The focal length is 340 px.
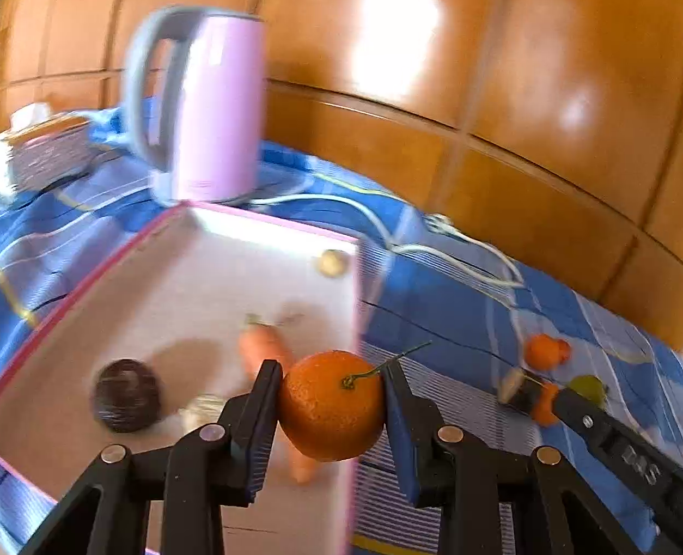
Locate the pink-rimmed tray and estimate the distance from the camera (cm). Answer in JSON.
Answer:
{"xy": [158, 234], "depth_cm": 27.5}

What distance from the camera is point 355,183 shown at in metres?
0.52

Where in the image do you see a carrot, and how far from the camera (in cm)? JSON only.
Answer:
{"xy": [264, 348], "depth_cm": 18.4}

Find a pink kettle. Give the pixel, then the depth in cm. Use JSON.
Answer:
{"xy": [213, 103], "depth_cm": 30.6}

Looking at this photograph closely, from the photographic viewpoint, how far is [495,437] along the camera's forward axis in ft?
0.69

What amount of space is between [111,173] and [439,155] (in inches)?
20.16

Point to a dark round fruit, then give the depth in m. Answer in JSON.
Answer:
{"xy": [126, 395], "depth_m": 0.135}

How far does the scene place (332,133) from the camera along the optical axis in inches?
19.91

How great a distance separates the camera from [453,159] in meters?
0.48

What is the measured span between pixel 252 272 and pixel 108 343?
143 millimetres

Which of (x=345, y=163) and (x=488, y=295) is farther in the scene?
(x=345, y=163)

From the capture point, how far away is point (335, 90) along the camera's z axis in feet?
1.54

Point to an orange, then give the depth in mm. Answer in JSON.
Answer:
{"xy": [333, 406], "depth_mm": 98}

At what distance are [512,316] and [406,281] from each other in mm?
144

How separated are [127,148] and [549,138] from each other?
2.363 ft

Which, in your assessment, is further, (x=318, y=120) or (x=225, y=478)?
(x=318, y=120)

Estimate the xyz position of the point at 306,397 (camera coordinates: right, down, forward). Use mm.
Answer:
(-11, 38, 100)

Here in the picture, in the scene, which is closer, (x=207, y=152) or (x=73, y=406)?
(x=73, y=406)

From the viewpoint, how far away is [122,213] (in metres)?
0.32

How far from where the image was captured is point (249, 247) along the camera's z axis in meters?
0.32

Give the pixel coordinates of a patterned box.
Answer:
(38, 152)

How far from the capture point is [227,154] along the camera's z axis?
349 millimetres

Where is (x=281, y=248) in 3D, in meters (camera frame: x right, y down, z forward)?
(-0.060, -0.030, 0.332)
